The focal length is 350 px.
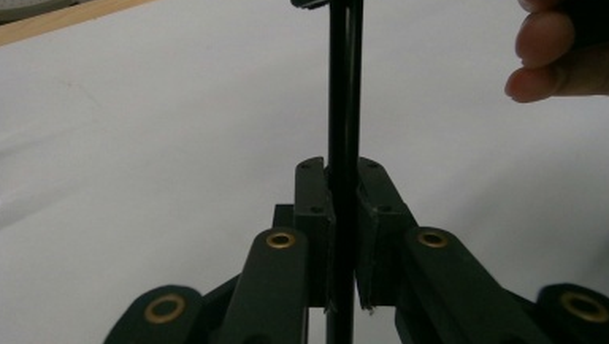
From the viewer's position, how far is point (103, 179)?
0.708 feet

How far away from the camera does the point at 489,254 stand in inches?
7.27

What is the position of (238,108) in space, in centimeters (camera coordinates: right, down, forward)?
(-5.0, -4.8, 25.8)

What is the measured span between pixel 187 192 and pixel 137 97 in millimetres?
109

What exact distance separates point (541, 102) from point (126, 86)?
0.326 metres

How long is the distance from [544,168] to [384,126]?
0.105 meters

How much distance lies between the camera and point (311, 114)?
0.832ft

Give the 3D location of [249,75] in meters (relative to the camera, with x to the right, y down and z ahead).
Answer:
(-0.046, -0.080, 0.284)

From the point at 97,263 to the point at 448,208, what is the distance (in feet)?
0.646

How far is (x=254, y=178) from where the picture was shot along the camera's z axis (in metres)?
0.217

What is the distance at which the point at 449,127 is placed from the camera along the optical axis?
245mm

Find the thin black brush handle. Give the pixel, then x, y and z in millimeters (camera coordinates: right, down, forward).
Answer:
(344, 95), at (9, -16, 73)

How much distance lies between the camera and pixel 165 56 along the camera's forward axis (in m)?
0.302

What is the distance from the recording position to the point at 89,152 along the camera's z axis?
9.07 inches

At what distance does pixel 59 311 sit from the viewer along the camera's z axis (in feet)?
0.544

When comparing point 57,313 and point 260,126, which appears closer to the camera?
point 57,313

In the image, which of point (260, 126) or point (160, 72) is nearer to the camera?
point (260, 126)

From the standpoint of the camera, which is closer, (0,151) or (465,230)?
(465,230)
